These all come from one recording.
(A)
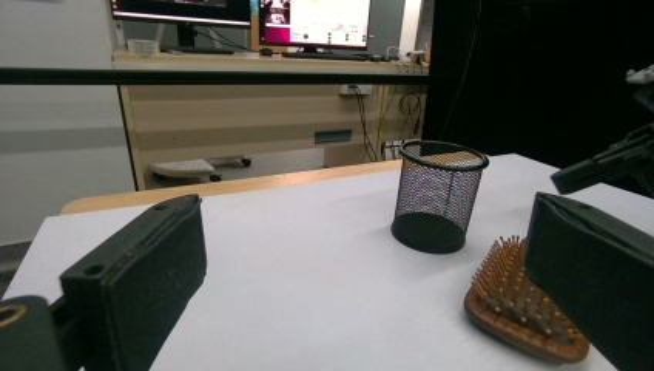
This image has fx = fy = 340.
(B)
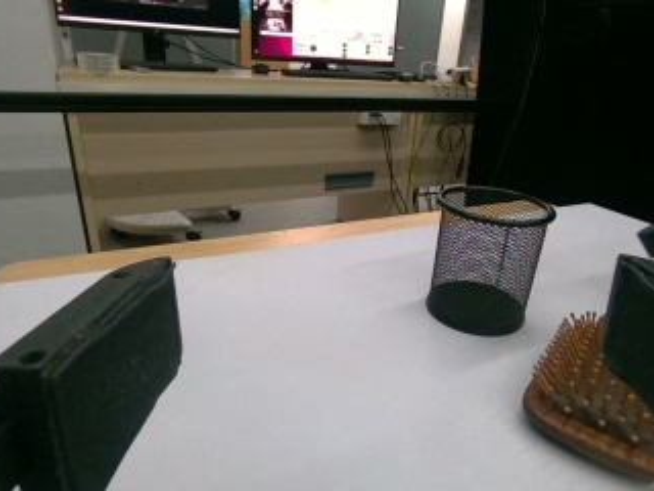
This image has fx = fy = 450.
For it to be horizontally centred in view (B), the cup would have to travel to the left.
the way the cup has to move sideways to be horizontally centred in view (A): left.
